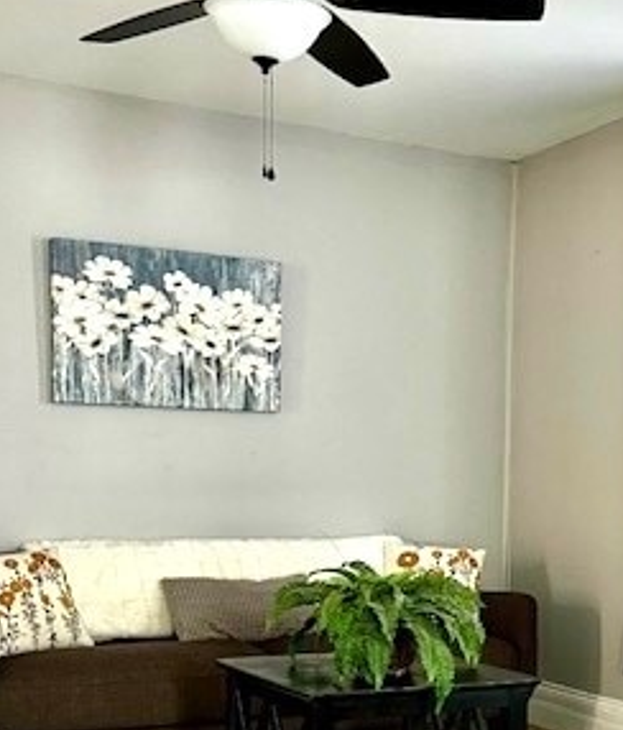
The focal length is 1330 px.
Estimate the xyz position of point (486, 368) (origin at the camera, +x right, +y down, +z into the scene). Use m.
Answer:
(0.78, 0.02, 5.91)

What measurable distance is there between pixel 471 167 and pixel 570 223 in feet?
1.89

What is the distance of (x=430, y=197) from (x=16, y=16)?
2.06 m

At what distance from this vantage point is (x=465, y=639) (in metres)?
3.30

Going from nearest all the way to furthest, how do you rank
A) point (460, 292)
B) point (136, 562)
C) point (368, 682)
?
1. point (368, 682)
2. point (136, 562)
3. point (460, 292)

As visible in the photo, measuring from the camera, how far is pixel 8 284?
5036mm

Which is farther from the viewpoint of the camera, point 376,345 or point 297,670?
point 376,345

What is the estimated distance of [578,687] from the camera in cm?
532

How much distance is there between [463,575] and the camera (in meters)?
5.15

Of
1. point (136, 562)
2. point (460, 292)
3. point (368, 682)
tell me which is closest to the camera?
point (368, 682)

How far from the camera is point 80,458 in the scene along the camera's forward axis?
5.11 meters

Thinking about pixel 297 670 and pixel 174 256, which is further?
pixel 174 256

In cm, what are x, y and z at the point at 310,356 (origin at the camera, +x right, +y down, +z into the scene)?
(0, -3, 554)

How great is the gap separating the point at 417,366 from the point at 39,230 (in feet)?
5.51

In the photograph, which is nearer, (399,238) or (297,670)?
(297,670)

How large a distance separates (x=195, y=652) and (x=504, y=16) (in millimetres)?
2267

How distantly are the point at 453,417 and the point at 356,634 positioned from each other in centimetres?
269

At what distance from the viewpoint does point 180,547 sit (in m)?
5.05

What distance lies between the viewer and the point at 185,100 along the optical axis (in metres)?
5.30

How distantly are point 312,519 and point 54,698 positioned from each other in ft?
5.47

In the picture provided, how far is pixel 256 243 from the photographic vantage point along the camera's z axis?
546 centimetres

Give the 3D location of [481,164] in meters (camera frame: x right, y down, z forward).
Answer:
(0.76, -0.89, 5.96)

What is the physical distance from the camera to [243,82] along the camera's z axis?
4998mm
